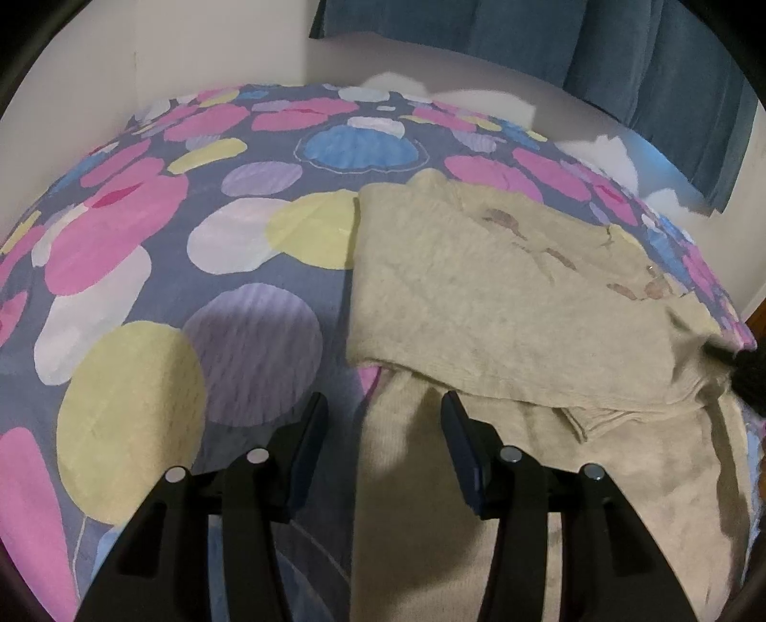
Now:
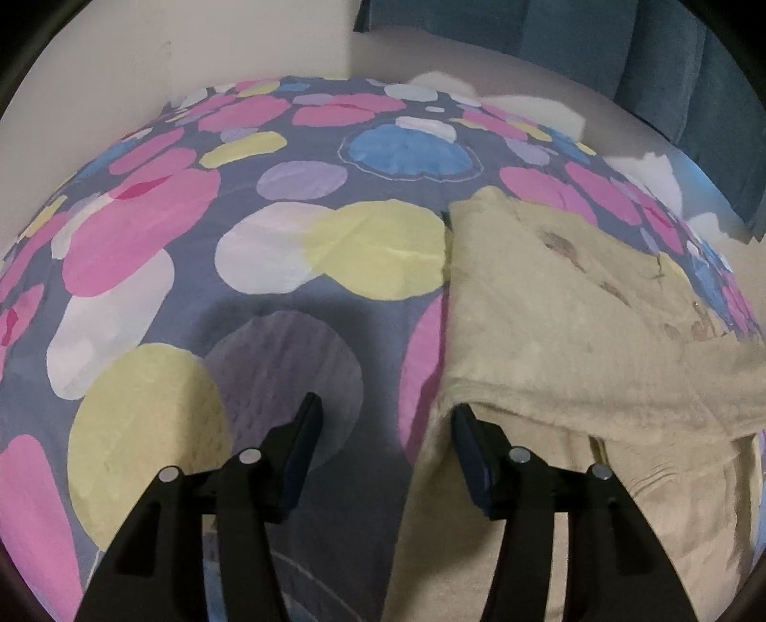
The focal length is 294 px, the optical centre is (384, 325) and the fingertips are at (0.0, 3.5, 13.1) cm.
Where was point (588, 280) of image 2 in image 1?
[529, 247]
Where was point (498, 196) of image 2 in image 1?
[437, 180]
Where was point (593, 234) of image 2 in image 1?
[536, 209]
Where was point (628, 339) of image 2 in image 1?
[571, 294]
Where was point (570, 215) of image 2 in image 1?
[513, 194]
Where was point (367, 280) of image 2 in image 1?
[321, 254]
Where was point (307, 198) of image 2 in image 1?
[267, 193]
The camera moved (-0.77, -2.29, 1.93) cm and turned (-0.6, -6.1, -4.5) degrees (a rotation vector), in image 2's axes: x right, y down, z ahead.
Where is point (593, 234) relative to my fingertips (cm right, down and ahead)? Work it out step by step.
In image 1: (536, 209)
Lens distortion: too large to triangulate
Estimated depth ~ 22.9 cm
Right of the camera ~ 21.0 cm
Down from the camera ~ -9.1 cm
From the fingertips = (right, down, depth) - fingertips = (21.0, -9.1, 22.9) - (0.0, 3.5, 13.1) = (21.0, -12.6, 9.8) cm
Between the fingers? no
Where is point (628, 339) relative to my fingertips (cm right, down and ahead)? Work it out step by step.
In image 1: (571, 294)
Lens distortion: too large to triangulate
Estimated depth ~ 14.5 cm
Right of the camera ~ 16.2 cm
Down from the camera ~ 0.9 cm
From the fingertips = (right, down, depth) - fingertips = (16.2, 0.9, 14.5) - (0.0, 3.5, 13.1) = (16.2, -2.6, 1.4) cm
Between the fingers? no
